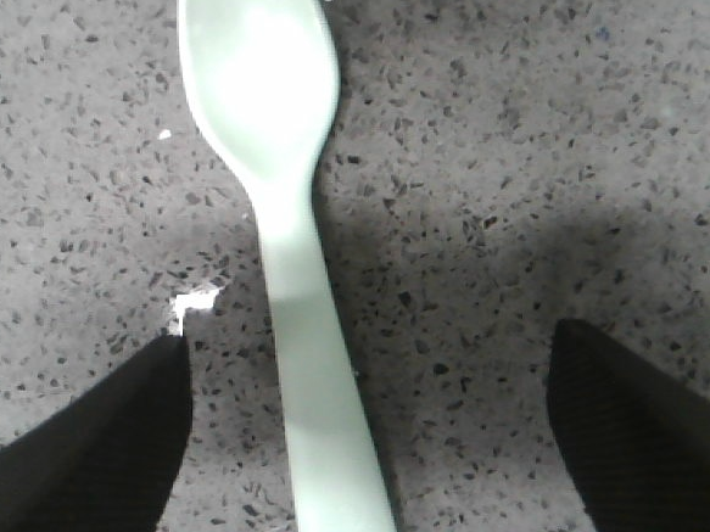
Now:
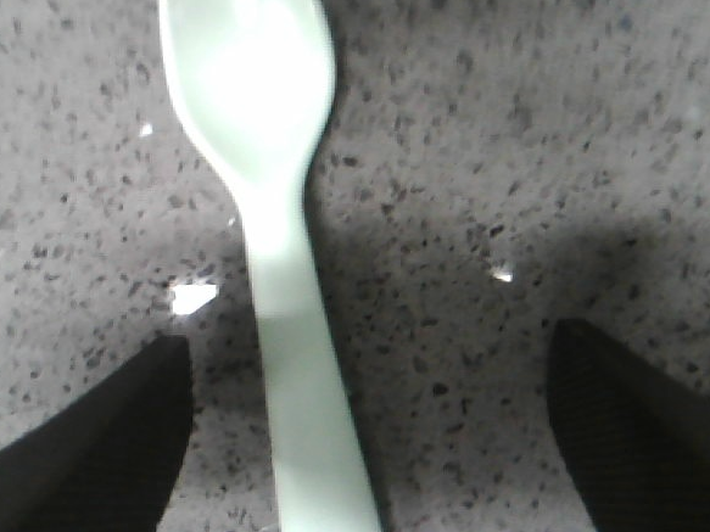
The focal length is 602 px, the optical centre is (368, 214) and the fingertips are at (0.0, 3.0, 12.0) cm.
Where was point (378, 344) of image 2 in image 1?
[382, 328]
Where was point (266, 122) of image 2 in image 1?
[276, 124]
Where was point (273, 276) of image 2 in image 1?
[284, 265]
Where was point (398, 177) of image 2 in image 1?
[399, 173]
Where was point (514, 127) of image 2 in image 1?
[504, 126]
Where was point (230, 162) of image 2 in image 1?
[244, 161]
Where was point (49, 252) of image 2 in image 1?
[75, 247]
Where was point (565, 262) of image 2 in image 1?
[554, 249]
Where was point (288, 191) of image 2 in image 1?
[297, 188]
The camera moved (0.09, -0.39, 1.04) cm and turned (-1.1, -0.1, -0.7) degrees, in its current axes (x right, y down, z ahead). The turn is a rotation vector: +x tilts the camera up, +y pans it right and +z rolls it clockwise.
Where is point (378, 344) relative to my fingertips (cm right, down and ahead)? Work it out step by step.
In image 1: (382, 328)
Lens distortion: small
With the camera's turn undone = (382, 328) rotated by (1.1, 0.1, 0.7) degrees = (382, 316)
Parallax in y = 316 - 344 = -28 px
Pixels from centre = 316 - 214 = 102 px
Depth = (focal length × move down - pixels from centre × move ahead) / parallax = (602 × (-0.39) - 102 × 1.04) / (-28) = (-234.78 - 106.08) / (-28) = -340.86 / (-28) = 12.2 cm
Right of the camera = (x - centre x) × depth / focal length = (378 - 368) × 12.2 / 602 = 0.2 cm
Down from the camera = (y - centre y) × depth / focal length = (344 - 214) × 12.2 / 602 = 2.6 cm
Offset = (right, down, depth) - fingertips = (0.2, 2.6, 12.2) - (0.0, 3.0, 12.0) = (0.2, -0.4, 0.2) cm
Between the fingers? yes
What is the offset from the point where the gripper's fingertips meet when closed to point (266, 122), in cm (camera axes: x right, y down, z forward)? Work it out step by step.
In image 1: (276, 124)
Lens distortion: small
With the camera's turn undone = (276, 124) rotated by (1.1, 0.1, 0.7) degrees = (278, 111)
Parallax in x = 278 - 266 = 12 px
Pixels from centre = 278 - 368 = -90 px
Depth = (focal length × move right - pixels from centre × move ahead) / parallax = (602 × 0.09 - (-90) × 1.04) / 12 = (54.18 - (-93.6)) / 12 = 147.78 / 12 = 12.3 cm
Right of the camera = (x - centre x) × depth / focal length = (266 - 368) × 12.3 / 602 = -2.1 cm
Down from the camera = (y - centre y) × depth / focal length = (122 - 214) × 12.3 / 602 = -1.9 cm
Offset = (right, down, depth) - fingertips = (-2.1, -1.9, 12.3) - (0.0, 3.0, 12.0) = (-2.1, -4.9, 0.3) cm
Between the fingers? no
